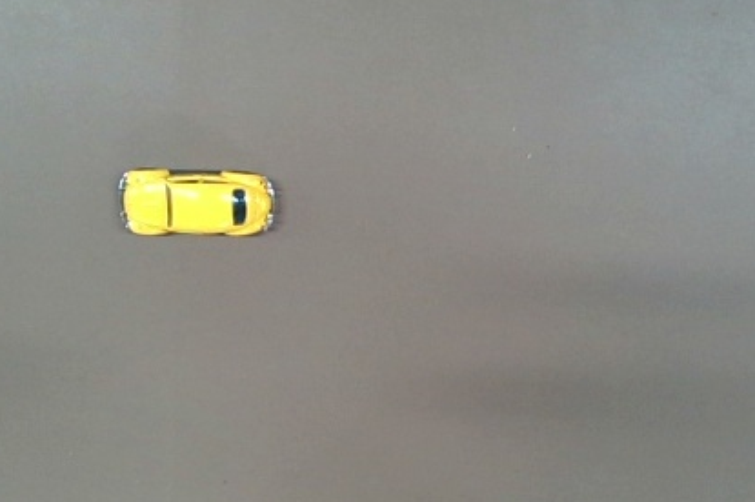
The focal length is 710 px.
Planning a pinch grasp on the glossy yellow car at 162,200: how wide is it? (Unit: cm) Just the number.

4.4

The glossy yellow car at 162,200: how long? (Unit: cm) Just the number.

11.0

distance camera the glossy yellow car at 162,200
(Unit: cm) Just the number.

49.8

